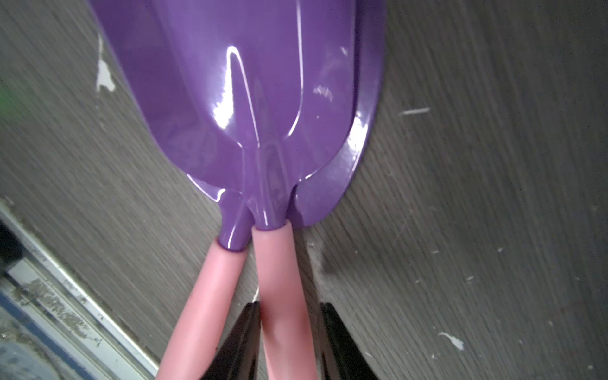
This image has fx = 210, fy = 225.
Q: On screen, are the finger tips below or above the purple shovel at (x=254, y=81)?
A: below
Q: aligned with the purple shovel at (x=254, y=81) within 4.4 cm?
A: no
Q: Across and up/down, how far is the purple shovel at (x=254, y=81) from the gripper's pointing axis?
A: left: 0.5 in, then up: 3.4 in
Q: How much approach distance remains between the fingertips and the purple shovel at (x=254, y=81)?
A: around 0.7 in
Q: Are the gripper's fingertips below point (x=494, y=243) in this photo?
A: yes
